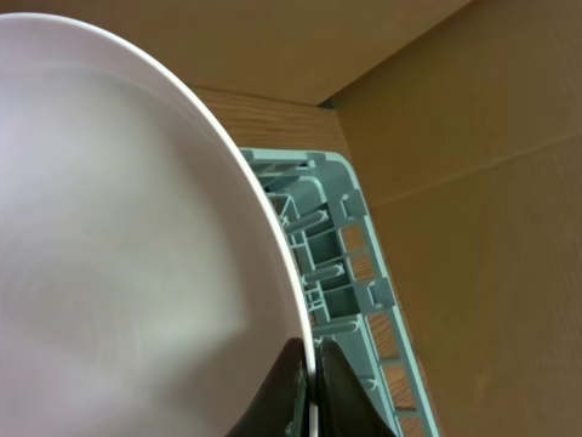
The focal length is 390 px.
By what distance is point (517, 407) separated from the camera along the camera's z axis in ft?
1.60

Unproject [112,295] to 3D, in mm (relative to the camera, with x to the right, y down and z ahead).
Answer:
(-58, 25, 131)

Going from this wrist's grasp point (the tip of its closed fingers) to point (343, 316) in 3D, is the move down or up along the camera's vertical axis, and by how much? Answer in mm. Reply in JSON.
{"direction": "down", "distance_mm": 73}

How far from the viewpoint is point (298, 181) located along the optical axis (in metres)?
0.43

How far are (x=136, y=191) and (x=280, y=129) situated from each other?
433 millimetres

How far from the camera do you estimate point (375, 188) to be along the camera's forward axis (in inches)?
23.89

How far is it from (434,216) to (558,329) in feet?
0.66

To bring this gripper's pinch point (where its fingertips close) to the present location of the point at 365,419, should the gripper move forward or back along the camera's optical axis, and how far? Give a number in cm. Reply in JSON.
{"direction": "back", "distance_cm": 3.6}

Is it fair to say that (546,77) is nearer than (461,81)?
Yes

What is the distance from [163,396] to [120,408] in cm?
1.6

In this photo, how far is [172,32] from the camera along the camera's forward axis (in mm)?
349

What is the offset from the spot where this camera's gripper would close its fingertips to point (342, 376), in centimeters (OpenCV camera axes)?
(0.5, -0.5, -2.2)

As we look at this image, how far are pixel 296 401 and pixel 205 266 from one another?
0.06m

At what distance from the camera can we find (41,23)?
0.11 metres

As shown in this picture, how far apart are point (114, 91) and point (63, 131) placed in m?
0.02

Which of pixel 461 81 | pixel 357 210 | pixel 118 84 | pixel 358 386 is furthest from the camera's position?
pixel 461 81

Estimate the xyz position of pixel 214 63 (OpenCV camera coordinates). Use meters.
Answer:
(-0.081, -0.165, 0.421)

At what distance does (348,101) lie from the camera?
0.62m

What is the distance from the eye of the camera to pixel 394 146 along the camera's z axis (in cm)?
57.7

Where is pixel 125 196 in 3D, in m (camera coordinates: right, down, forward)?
(-0.052, -0.007, 0.126)

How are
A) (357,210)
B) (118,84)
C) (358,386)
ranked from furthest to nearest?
(357,210), (118,84), (358,386)

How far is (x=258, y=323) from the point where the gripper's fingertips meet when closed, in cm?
2.6

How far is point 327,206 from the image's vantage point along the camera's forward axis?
17.35 inches

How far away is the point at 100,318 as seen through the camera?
0.13 m

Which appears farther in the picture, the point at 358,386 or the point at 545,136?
the point at 545,136

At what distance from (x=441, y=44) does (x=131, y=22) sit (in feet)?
1.26

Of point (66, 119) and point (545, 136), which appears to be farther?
point (545, 136)
